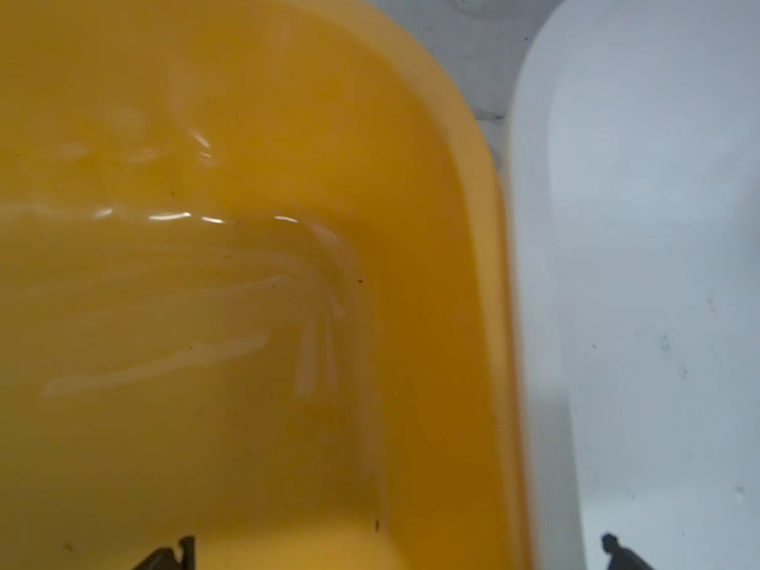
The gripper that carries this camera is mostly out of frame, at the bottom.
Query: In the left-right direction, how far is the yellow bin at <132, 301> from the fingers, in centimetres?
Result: It's 7.7 centimetres left.
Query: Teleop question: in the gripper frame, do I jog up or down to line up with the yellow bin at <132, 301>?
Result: It's up in the gripper's frame.
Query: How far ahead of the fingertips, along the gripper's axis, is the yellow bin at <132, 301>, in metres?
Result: 0.057 metres forward.
